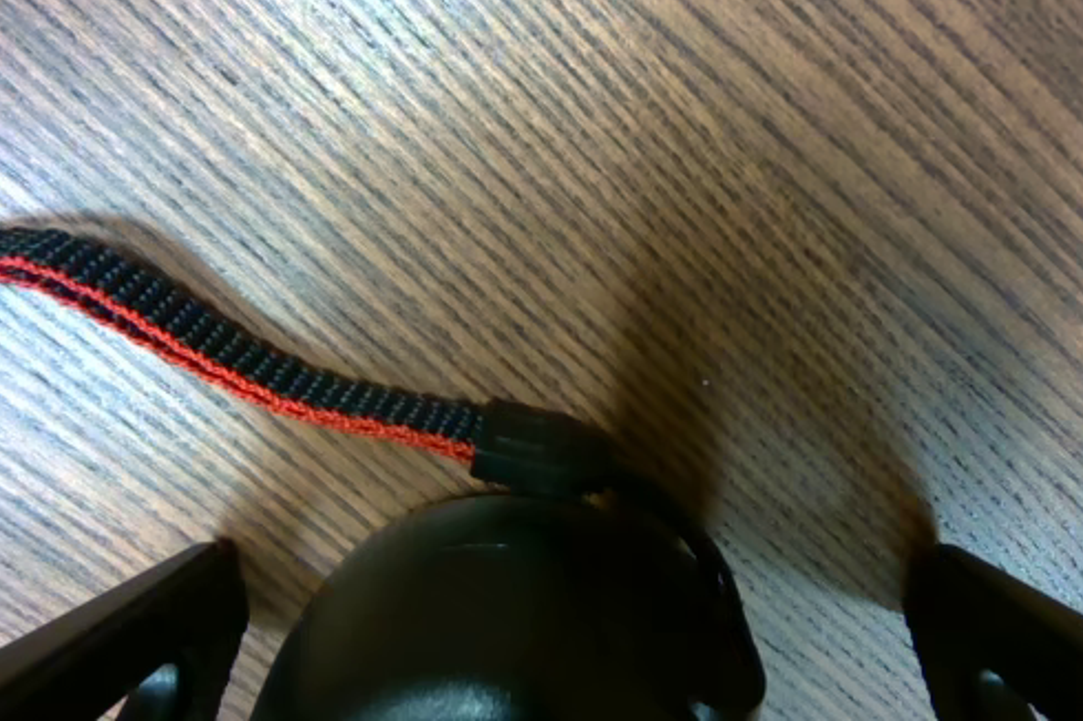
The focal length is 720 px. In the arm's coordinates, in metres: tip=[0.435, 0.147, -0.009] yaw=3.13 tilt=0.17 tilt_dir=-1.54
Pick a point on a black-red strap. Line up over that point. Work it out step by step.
Black-red strap: pixel (47, 259)
Where the gripper would land: (574, 560)
Offset right in the picture: about -0.060 m
Offset up in the picture: about 0.043 m
Picture right, in the arm's axes = (cos(yaw), sin(yaw)) = (cos(3.13), sin(3.13)) = (-1.000, 0.012)
Picture up, in the arm's axes = (-sin(yaw), cos(yaw)) = (-0.012, -1.000)
Move = offset right * picture right + offset up * picture up = -0.060 * (-1.000, 0.012) + 0.043 * (-0.012, -1.000) = (0.059, -0.044) m
Target = tip + move = (0.435, 0.147) + (0.059, -0.044) = (0.494, 0.103) m
Distance to move = sqrt(0.059^2 + (-0.044)^2) = 0.074 m
Already lined up (within 0.02 m)? 0.074 >= 0.02, so no
